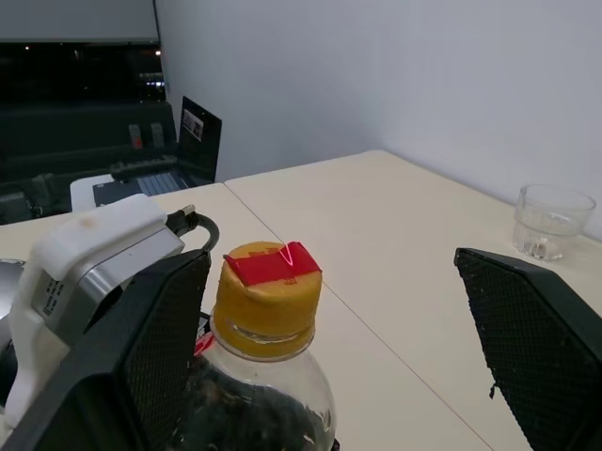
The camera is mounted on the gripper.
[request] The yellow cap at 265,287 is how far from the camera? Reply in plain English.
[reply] Somewhere near 89mm.
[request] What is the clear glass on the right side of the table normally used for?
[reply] It is normally used for drinking.
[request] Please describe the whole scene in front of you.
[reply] My black gripper fingers are on either side of a clear bottle whose yellow-orange cap has a piece of red material on top. A pale table stretches out behind it, with a clear glass on the right and an open laptop towards the back left. There is a plain pale wall behind the table and a dark area at the upper left.
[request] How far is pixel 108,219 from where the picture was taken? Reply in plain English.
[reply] Its depth is about 118mm.
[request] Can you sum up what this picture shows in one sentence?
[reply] A clear bottle with a yellow-orange cap sits between my two black gripper fingers, with a pale table and a clear glass beyond it.
